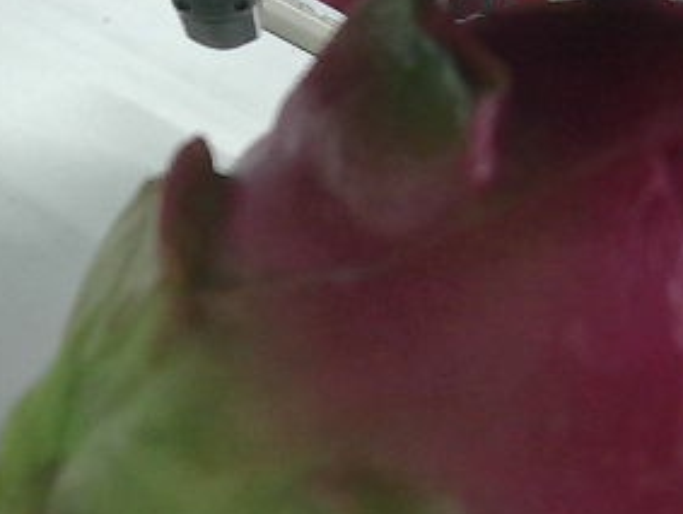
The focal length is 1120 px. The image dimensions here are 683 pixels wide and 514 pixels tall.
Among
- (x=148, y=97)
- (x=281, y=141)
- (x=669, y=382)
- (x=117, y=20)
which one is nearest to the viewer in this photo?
(x=669, y=382)

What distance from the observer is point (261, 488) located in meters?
0.082

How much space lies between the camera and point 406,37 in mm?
95

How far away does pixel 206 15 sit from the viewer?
177 mm

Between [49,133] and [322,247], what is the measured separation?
0.623 feet

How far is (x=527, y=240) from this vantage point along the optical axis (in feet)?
0.269

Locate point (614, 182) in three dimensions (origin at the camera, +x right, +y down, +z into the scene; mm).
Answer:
(20, -6, 82)

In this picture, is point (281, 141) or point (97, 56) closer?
point (281, 141)

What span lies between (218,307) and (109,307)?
0.56 inches

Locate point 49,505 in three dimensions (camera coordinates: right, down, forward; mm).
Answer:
(-24, 20, 94)

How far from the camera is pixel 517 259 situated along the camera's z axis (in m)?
0.082

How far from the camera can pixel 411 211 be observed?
0.284ft

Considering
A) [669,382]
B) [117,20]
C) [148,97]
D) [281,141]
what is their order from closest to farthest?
[669,382], [281,141], [148,97], [117,20]

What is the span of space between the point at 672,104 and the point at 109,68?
0.261m

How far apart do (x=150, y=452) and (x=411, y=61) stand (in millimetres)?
38

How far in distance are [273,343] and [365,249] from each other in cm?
1.0

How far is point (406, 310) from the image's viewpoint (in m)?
0.083

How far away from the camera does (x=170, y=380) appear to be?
3.42 inches

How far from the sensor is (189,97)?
341mm

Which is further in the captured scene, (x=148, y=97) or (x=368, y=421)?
(x=148, y=97)

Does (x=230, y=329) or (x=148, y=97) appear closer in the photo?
(x=230, y=329)

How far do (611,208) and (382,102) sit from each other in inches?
0.85

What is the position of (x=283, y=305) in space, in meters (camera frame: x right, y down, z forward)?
(-0.004, 0.004, 0.086)
